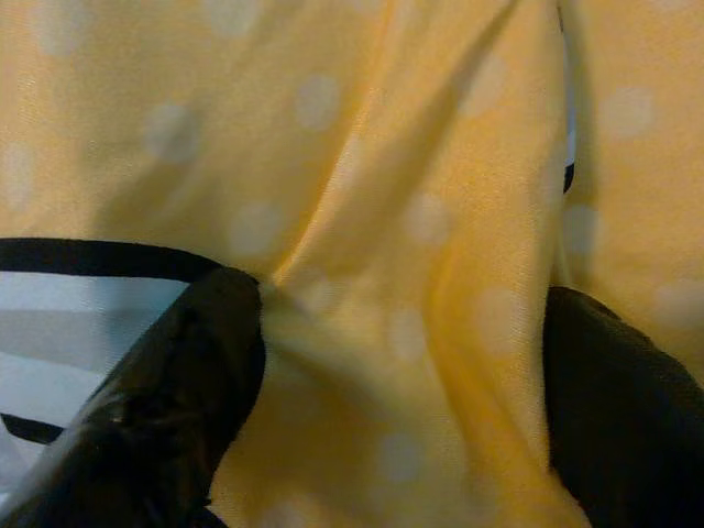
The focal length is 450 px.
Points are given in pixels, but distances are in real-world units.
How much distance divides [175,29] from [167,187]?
0.100 feet

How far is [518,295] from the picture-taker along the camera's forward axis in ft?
0.276

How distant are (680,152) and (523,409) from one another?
61mm

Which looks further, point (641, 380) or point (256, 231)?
point (256, 231)

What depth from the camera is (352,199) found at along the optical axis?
0.092m

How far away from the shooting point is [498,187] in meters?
0.088

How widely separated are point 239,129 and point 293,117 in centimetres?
1.1

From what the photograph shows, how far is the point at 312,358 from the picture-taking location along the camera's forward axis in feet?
0.314

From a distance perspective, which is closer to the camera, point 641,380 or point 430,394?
point 641,380

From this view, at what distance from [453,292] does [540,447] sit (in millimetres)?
33

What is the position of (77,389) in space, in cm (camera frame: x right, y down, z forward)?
(-5.6, 2.7, 9.1)

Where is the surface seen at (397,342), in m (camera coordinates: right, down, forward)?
(0.010, 0.018, 0.095)

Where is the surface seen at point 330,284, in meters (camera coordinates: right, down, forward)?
(-0.004, 0.006, 0.096)

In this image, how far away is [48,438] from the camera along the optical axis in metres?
0.096

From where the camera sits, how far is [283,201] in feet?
0.316

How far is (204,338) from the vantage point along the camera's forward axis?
7.5 centimetres

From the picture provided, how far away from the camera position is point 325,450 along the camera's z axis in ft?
0.315

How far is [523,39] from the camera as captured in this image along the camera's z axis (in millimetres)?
86

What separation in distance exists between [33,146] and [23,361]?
4.3 cm

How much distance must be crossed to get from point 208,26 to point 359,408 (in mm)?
85

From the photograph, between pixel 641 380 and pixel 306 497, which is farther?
pixel 306 497
